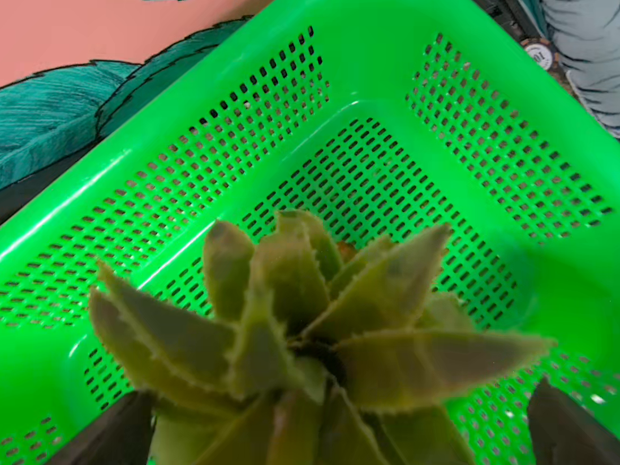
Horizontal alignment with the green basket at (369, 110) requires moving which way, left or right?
right

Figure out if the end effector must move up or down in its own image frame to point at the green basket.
up

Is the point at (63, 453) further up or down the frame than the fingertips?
down

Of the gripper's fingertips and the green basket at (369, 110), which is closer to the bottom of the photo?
the gripper's fingertips

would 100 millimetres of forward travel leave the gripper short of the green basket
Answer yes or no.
yes

